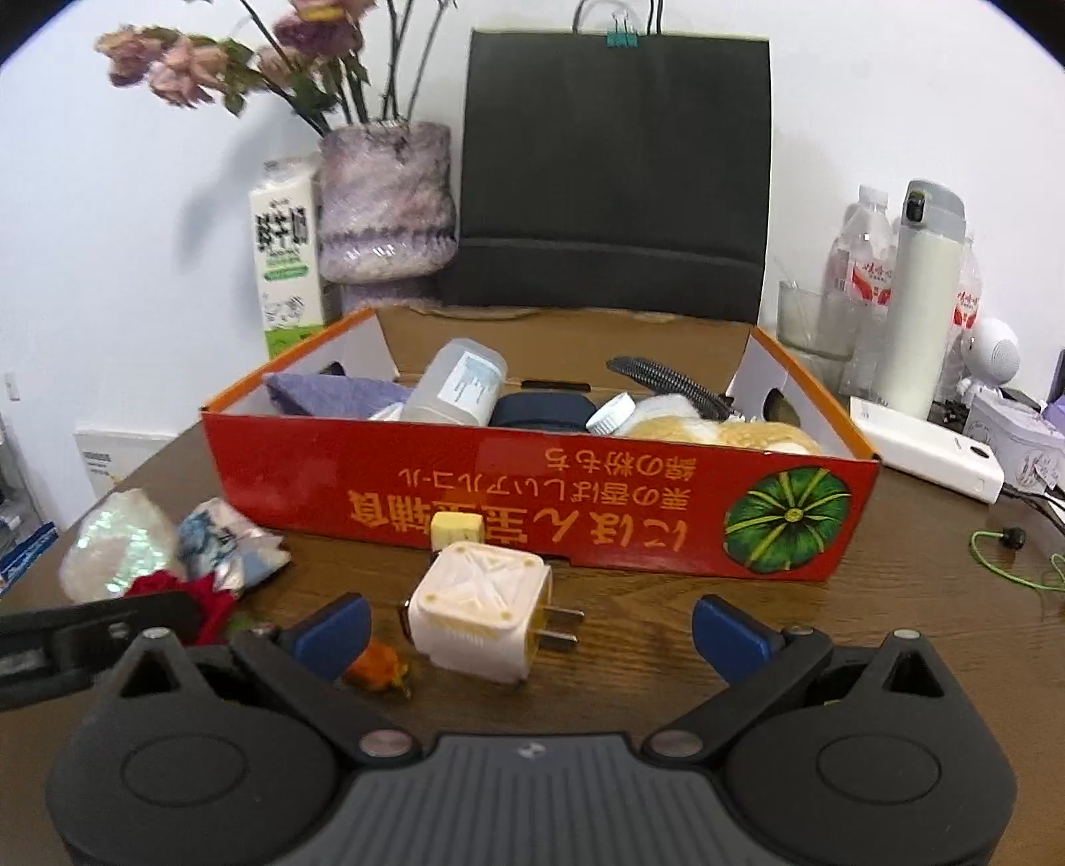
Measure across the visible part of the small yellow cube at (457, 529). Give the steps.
Actual span: about 2.3 cm
Opposite edges: (429, 532), (484, 527)
Apparent span = sqrt((484 - 429)^2 + (532 - 527)^2) = 55 px
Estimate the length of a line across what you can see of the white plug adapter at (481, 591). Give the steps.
Actual span: about 5.1 cm
Opposite edges: (462, 673), (493, 545)
Apparent span = sqrt((493 - 462)^2 + (673 - 545)^2) = 132 px
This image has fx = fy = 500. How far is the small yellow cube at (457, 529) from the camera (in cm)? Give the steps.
Depth = focal length * actual span / apparent span = 500 * 2.3 / 55 = 20.9 cm
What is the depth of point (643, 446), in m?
0.19
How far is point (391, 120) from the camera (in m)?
0.33
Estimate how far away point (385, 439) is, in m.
0.20
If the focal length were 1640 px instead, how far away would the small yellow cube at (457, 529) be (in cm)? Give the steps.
Depth = focal length * actual span / apparent span = 1640 * 2.3 / 55 = 68.6 cm
